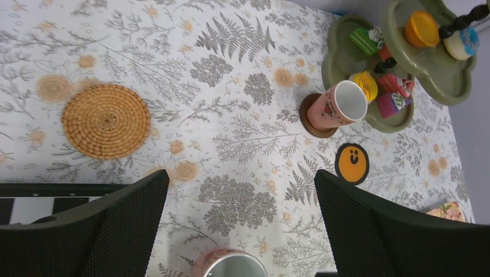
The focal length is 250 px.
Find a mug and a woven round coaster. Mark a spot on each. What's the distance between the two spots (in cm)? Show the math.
Mug: at (330, 105), depth ≈ 38.9 cm
Woven round coaster: at (106, 113), depth ≈ 33.8 cm
Gap across the image ≈ 32.4 cm
Depth gap = 38.9 - 33.8 = 5.1 cm
Straight-line distance = √(gap across the image² + depth gap²) = √(32.4² + 5.1²) = 32.8 cm
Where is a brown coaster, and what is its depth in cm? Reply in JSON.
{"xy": [322, 134], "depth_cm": 46.8}
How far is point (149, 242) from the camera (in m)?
0.12
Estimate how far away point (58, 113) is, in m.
0.32
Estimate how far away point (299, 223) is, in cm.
41.8
